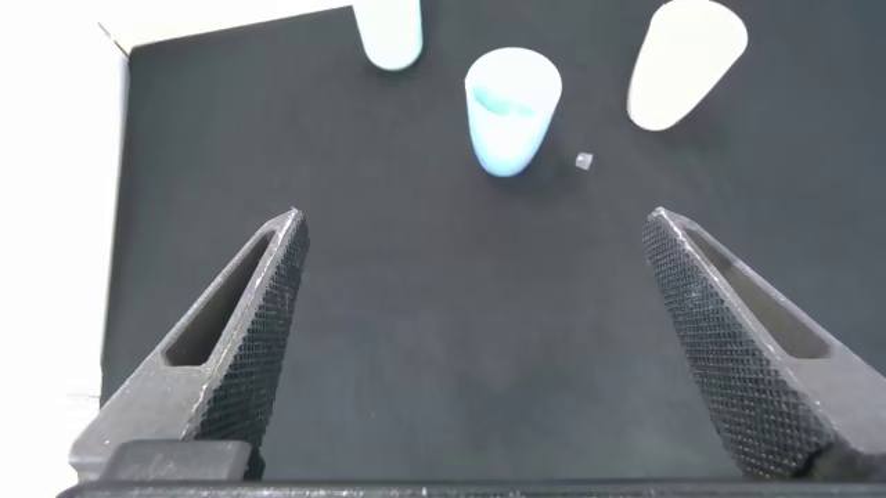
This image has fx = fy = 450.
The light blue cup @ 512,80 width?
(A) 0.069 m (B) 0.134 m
(A) 0.069 m
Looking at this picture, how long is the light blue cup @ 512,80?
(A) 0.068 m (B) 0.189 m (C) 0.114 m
(C) 0.114 m
